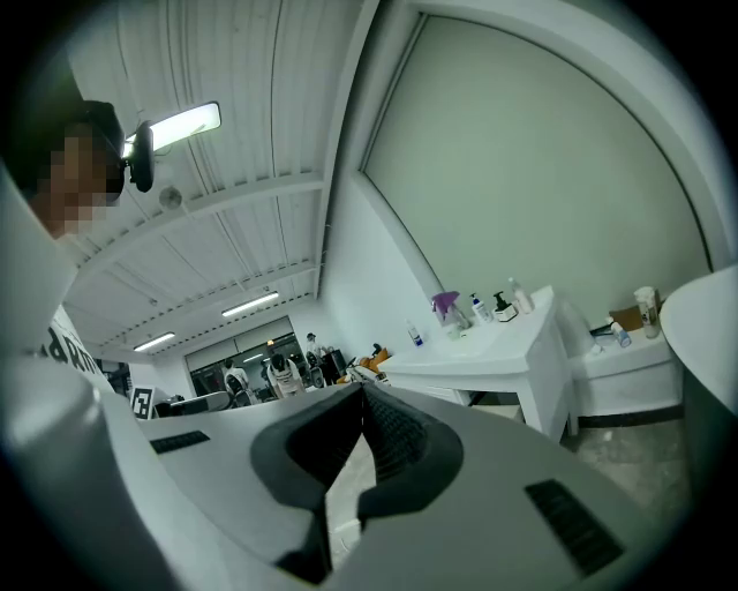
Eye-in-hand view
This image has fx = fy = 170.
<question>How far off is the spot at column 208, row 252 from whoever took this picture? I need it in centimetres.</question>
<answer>179.7 cm.</answer>
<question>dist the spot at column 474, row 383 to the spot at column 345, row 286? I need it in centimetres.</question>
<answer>233.2 cm.</answer>
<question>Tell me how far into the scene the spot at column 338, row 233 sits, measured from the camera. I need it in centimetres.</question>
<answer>219.5 cm.</answer>
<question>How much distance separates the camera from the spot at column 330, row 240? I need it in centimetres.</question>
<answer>255.8 cm.</answer>
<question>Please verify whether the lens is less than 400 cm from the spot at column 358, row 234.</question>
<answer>Yep.</answer>
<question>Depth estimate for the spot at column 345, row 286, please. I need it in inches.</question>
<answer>105.6 in.</answer>
